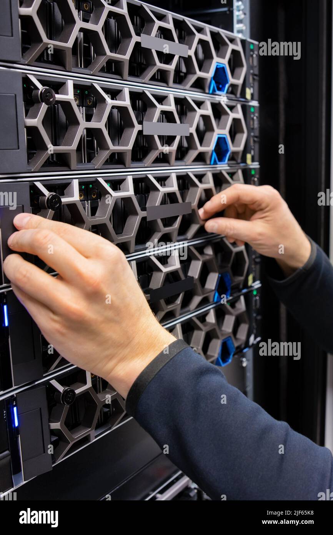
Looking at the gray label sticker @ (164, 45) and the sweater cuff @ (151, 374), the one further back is the gray label sticker.
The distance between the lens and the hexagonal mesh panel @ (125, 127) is 77.5 centimetres.
